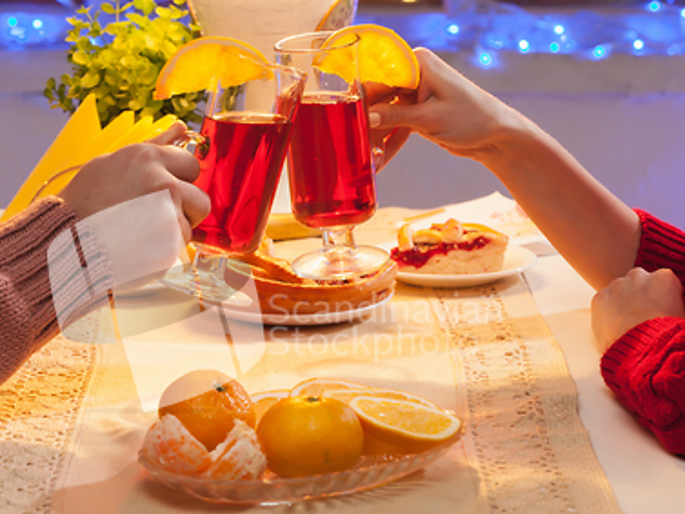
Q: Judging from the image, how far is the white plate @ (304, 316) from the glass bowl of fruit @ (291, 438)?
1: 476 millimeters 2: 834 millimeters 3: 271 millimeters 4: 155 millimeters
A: 3
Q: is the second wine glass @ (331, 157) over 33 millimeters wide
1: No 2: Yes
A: 2
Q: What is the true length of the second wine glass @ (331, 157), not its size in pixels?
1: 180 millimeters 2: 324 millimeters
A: 1
